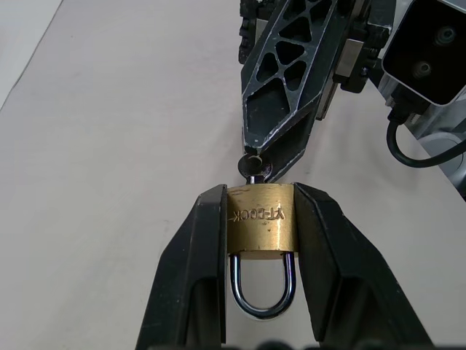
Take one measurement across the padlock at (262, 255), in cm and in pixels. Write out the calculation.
True size ≈ 4.3 cm
Edge pixels: (262, 184), (262, 319)
Size in the image = 319 − 184 = 135 px
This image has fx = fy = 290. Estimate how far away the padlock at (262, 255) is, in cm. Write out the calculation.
Depth = focal length × true size / size in the image = 290 × 4.3 / 135 = 9.2 cm
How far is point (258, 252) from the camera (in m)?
0.09
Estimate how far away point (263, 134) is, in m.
0.10
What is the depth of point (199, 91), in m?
0.28
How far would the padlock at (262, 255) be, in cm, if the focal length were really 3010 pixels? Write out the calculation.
Depth = focal length × true size / size in the image = 3010 × 4.3 / 135 = 95.9 cm
